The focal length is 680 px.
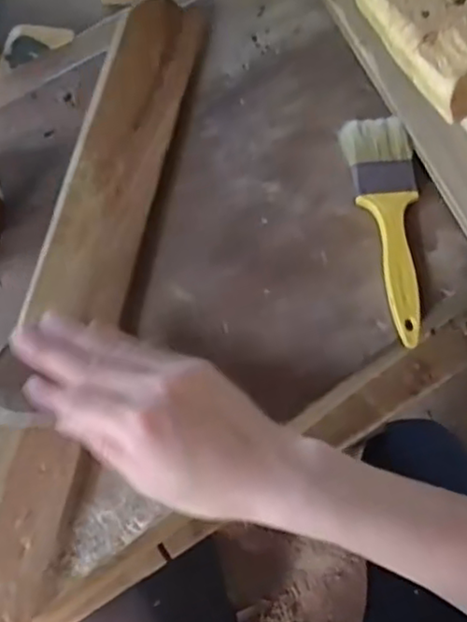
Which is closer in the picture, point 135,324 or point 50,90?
point 135,324

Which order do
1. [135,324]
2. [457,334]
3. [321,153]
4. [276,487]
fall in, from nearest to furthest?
[276,487] → [135,324] → [321,153] → [457,334]

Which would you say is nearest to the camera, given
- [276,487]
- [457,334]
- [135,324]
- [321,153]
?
[276,487]

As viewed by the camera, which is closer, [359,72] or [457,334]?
[359,72]

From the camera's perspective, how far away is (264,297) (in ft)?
1.579

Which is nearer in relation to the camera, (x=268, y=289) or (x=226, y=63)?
(x=268, y=289)

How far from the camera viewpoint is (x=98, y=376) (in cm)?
39.3

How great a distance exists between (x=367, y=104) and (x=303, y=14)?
10.9 cm

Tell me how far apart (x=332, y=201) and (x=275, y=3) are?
0.199 metres

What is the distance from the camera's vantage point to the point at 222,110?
542 millimetres

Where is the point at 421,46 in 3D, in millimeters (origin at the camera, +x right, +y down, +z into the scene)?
(123, -173, 453)

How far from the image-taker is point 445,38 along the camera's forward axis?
1.476 feet

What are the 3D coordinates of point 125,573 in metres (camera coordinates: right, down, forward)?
(-0.083, 0.203, 0.512)

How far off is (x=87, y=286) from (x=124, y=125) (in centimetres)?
13.1

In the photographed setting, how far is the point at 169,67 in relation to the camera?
21.17 inches

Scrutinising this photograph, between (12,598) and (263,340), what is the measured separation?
0.227 meters

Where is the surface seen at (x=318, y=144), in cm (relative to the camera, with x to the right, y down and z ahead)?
(6.5, -12.7, 52.3)

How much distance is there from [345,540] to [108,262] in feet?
0.792

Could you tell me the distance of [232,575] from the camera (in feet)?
3.630

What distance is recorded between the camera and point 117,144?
1.640 feet

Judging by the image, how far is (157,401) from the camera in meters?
0.369

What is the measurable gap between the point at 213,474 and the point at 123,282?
0.167 meters

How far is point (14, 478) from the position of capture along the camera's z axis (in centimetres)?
41.0
